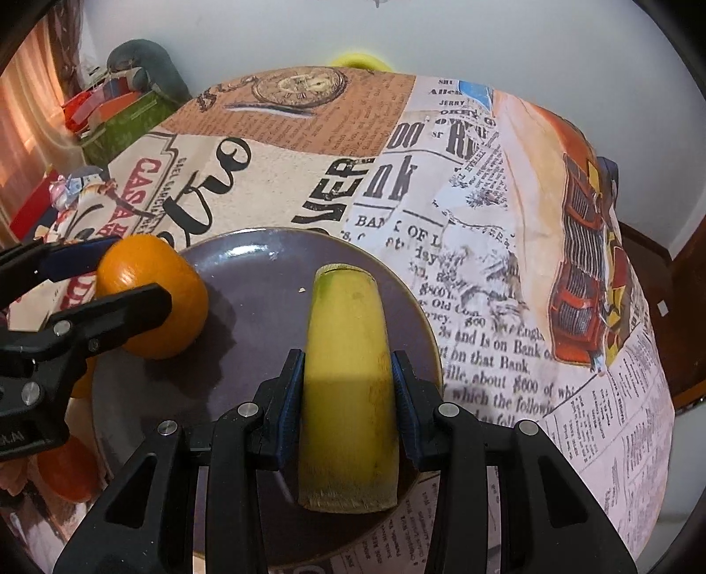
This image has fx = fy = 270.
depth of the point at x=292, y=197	8.7 inches
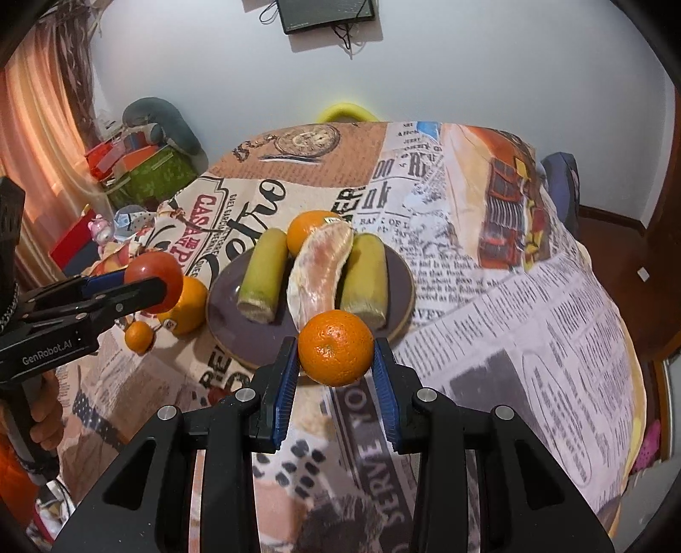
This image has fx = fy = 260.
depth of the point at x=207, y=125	47.4 inches
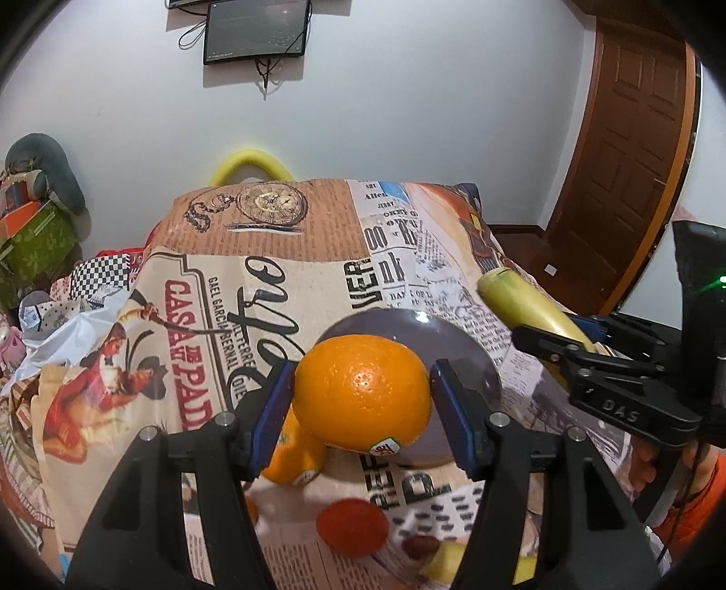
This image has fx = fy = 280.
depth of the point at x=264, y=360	10.7 inches
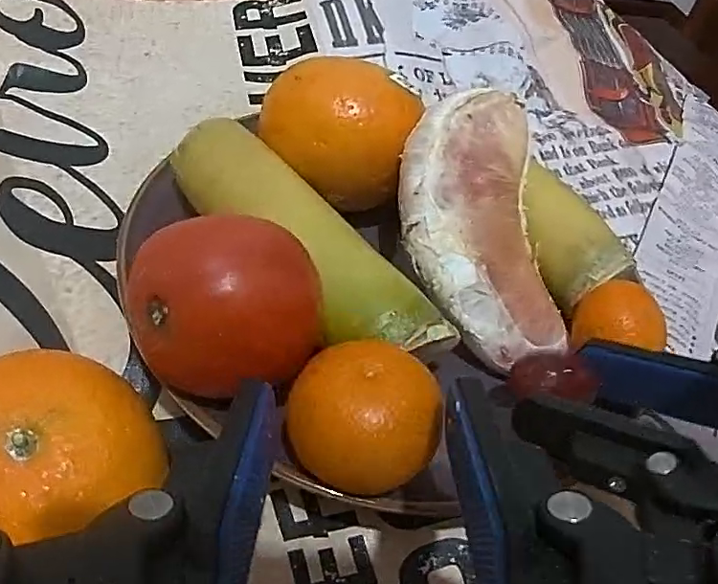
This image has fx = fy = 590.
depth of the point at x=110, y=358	6.9 inches
